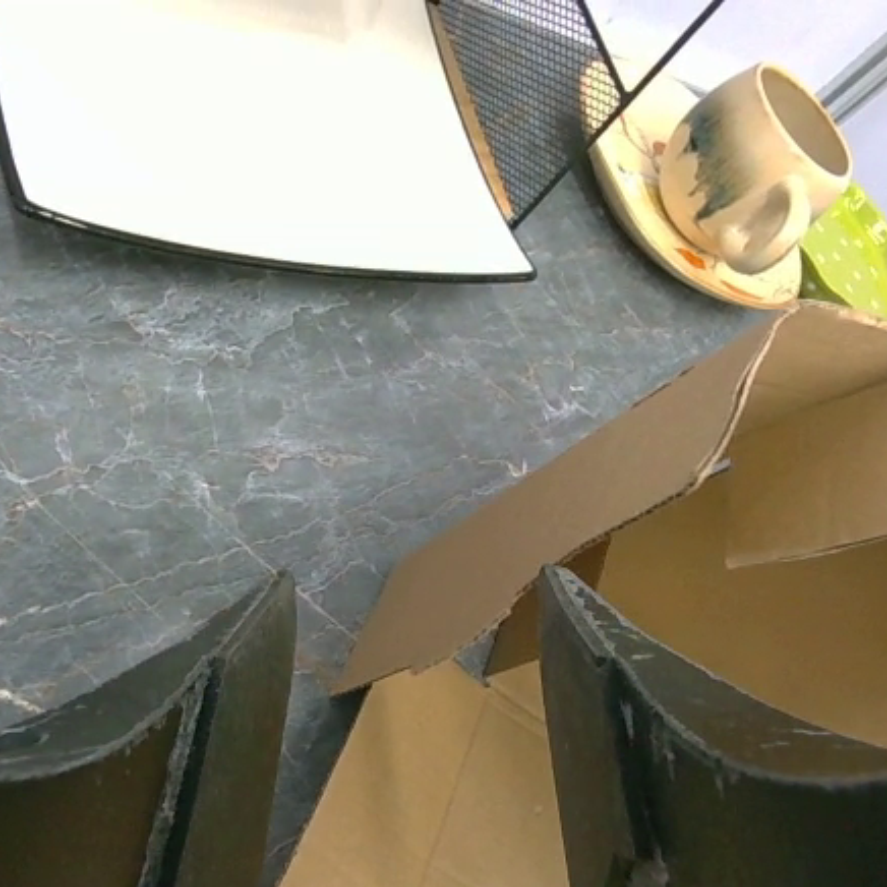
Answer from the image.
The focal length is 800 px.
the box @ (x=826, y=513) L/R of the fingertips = right
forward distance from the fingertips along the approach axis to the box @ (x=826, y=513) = 3.9 centimetres
